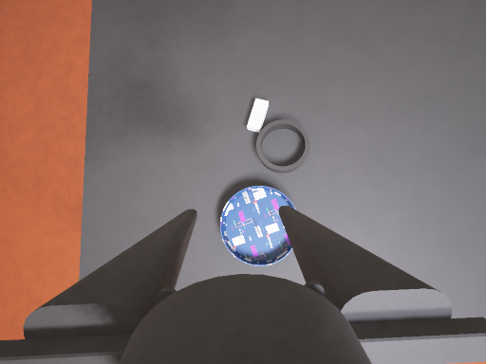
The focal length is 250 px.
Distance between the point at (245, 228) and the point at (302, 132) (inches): 7.6
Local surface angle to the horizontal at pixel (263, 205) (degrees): 0
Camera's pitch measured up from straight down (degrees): 11
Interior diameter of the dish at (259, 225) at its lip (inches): 4.9
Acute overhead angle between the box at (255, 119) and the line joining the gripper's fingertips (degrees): 70
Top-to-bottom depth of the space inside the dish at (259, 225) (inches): 1.0
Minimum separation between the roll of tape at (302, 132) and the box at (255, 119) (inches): 0.2
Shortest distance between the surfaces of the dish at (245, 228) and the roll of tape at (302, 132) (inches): 1.3
